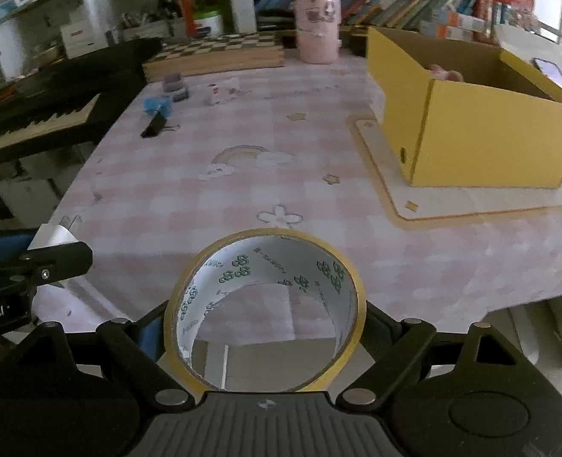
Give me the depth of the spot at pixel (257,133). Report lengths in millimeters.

389 mm

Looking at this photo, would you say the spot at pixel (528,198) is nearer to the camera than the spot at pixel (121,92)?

Yes

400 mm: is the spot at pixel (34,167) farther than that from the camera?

Yes

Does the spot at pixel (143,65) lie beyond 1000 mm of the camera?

No

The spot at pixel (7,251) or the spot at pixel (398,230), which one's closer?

The spot at pixel (7,251)

